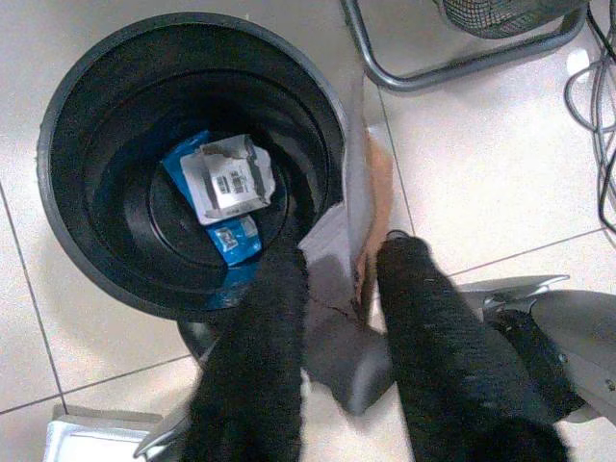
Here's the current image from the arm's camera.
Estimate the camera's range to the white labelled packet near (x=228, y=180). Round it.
~50 cm
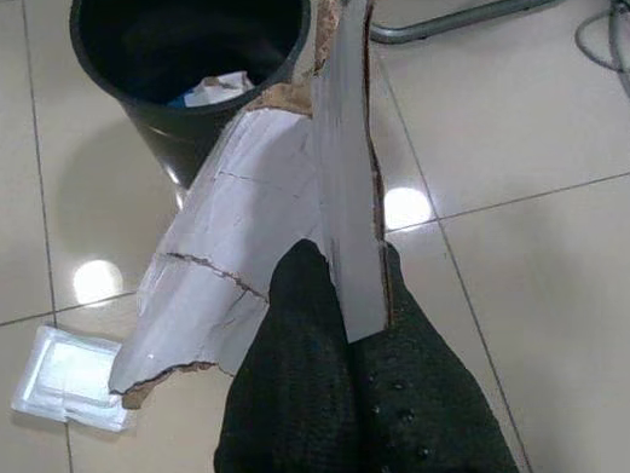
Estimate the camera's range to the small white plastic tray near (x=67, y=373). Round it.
~61 cm
